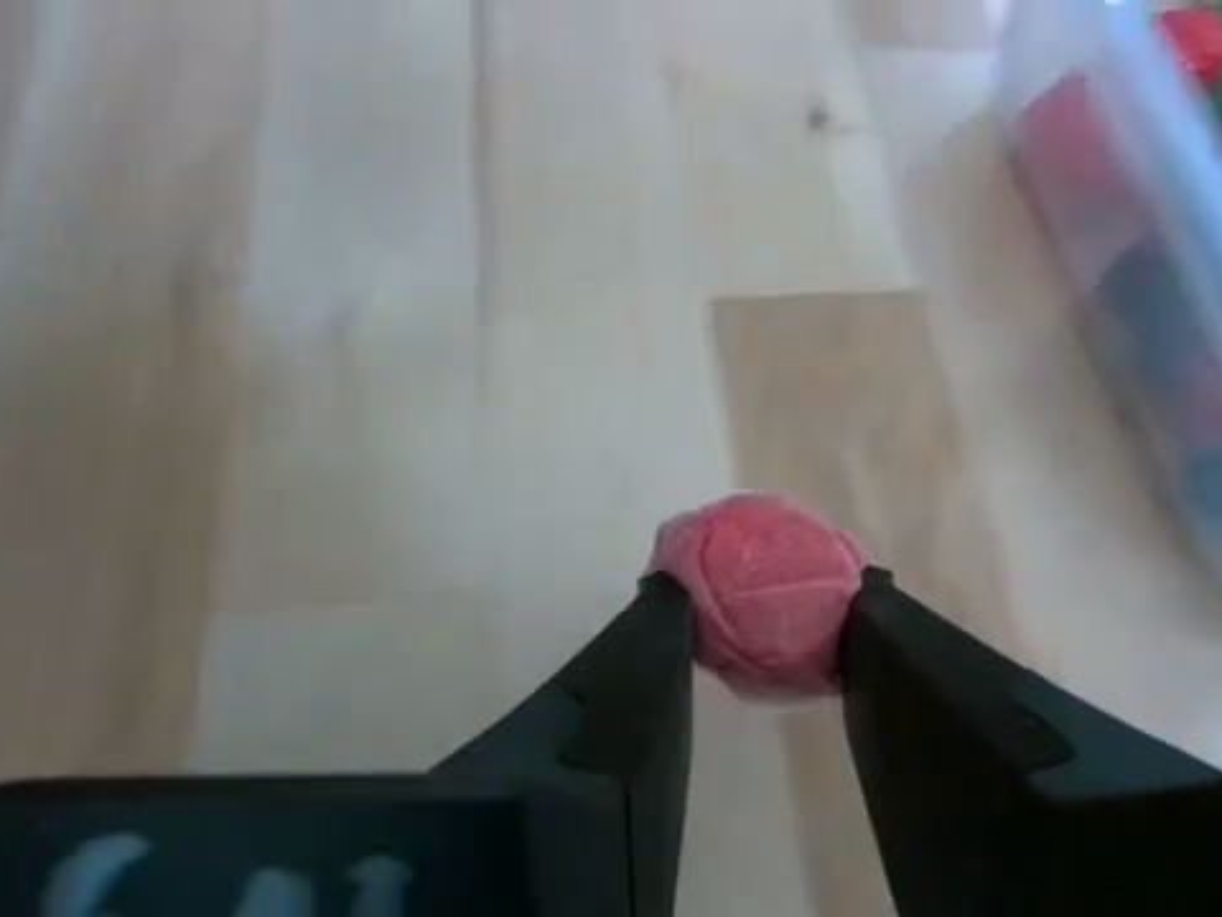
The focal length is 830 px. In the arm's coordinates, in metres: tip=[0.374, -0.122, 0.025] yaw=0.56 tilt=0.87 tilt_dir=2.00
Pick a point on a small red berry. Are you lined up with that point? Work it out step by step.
Small red berry: at (749, 574)
Spot straight below the gripper: (762, 611)
Error right in the picture ≈ -0.003 m
Error up in the picture ≈ 0.001 m
Picture right, in the arm's axes = (cos(yaw), sin(yaw)) = (cos(0.56), sin(0.56)) = (0.847, 0.531)
Picture up, in the arm's axes = (-sin(yaw), cos(yaw)) = (-0.531, 0.847)
Move = error right * picture right + error up * picture up = -0.003 * (0.847, 0.531) + 0.001 * (-0.531, 0.847) = (-0.003, -0.001) m
New position = tip + move = (0.374, -0.122) + (-0.003, -0.001) = (0.371, -0.123) m
Length of the move = sqrt((-0.003)^2 + (-0.001)^2) = 0.003 m
Lined up (within 0.02 m)? 0.003 < 0.02, so yes
